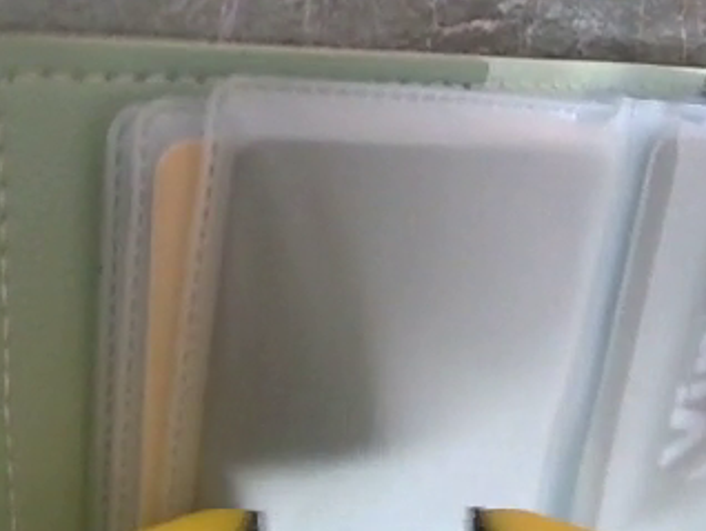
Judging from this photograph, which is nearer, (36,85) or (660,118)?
(36,85)

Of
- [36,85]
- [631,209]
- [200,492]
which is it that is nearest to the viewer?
[36,85]

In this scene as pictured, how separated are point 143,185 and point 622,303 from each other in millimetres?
75

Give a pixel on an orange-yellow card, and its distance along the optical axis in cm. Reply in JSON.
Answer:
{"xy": [174, 287], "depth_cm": 9.2}

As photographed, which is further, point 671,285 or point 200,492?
point 671,285

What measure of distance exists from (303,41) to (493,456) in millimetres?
65

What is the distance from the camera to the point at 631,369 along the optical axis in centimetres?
13.5

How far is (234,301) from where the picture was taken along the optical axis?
0.314 feet

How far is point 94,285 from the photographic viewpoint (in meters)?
0.089

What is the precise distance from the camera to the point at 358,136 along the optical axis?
0.317 feet

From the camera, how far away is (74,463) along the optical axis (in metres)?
0.095

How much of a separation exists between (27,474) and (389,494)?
1.81 inches

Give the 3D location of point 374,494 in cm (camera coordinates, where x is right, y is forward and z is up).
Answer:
(0.3, 11.4, -2.9)

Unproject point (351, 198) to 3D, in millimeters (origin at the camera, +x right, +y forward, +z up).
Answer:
(0, 98, 8)

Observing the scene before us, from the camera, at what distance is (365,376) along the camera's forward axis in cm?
10.8

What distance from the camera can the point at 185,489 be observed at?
101 millimetres

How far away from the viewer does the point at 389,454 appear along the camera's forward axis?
11.3cm

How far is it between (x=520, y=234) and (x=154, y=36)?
54mm
